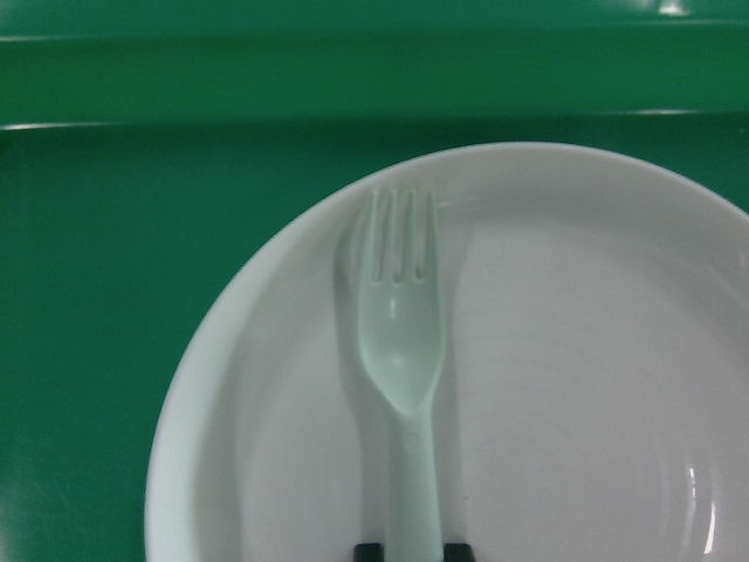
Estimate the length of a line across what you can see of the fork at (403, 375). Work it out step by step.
Physical size ≈ 1.9 cm
Edge pixels: (366, 375), (439, 375)
Size in pixels = 439 − 366 = 73 px
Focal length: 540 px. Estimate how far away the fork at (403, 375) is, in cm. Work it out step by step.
Depth = focal length × physical size ÷ size in pixels = 540 × 1.9 ÷ 73 = 14.1 cm
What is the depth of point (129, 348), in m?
0.150
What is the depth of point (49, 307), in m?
0.151
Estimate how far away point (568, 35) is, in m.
0.132
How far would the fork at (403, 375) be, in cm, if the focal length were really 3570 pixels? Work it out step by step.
Depth = focal length × physical size ÷ size in pixels = 3570 × 1.9 ÷ 73 = 92.9 cm
